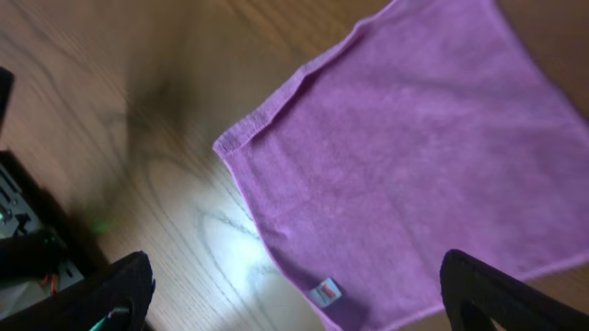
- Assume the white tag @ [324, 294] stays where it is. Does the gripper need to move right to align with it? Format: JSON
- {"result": true}
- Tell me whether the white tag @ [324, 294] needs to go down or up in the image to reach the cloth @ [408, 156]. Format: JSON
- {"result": "up"}
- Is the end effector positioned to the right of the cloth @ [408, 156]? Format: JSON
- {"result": false}
